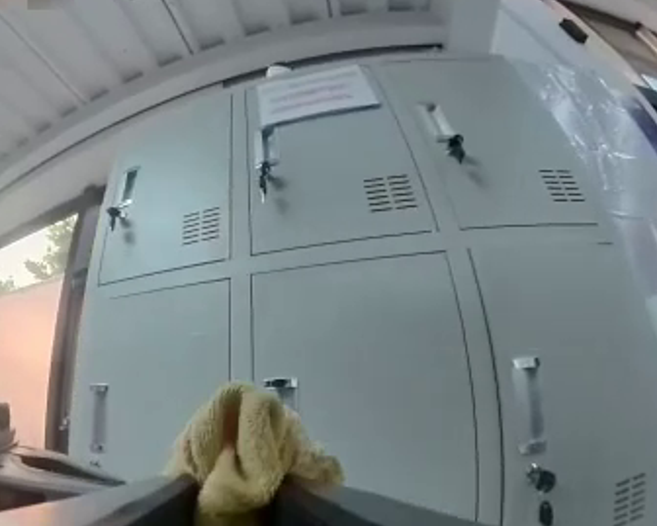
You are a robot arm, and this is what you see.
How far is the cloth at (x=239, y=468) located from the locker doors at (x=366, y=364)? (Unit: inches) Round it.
11 in
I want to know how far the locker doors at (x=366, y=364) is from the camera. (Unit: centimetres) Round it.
34 cm
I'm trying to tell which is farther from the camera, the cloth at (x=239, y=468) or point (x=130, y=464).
Point (x=130, y=464)
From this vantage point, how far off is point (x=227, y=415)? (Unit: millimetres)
89 mm
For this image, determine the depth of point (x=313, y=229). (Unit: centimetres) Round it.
43 cm
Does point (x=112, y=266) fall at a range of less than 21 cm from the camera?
No
